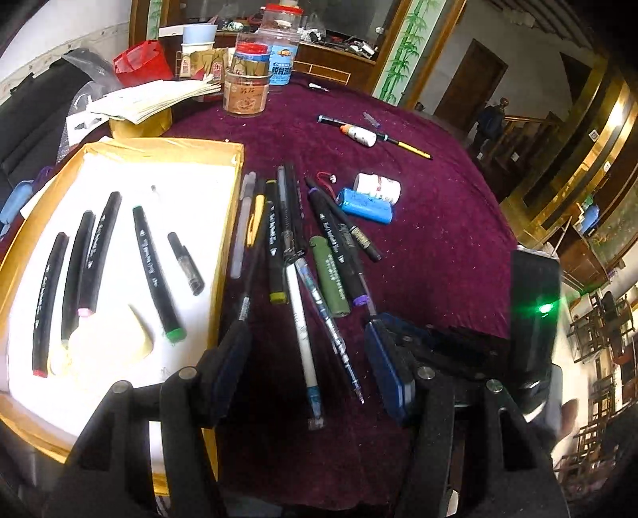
**Question:** Which is further into the scene, the green lighter at 329,279 or the white pen at 301,339?
**Answer:** Looks like the green lighter.

**Question:** What distance is the white bottle at 379,187 from the camera at?
**Answer:** About 28.6 cm from the camera.

**Question:** Estimate how far from the lens the blue battery pack at 365,205 is.
**Answer:** 27.4 cm.

**Question:** Which of these is closer to the viewer: the point at 402,63 or the point at 438,315?
**Answer:** The point at 438,315, by the look of it.

**Question:** camera to the yellow box at 160,146 distance pls
**Answer:** 22.6 cm.

**Question:** How far away does the point at 264,192 sit from the point where this was shot?
**Answer:** 25.5 cm.

**Question:** If I drew a straight line from the point at 407,366 to the point at 262,316, how long would it be?
**Answer:** About 12.9 cm.

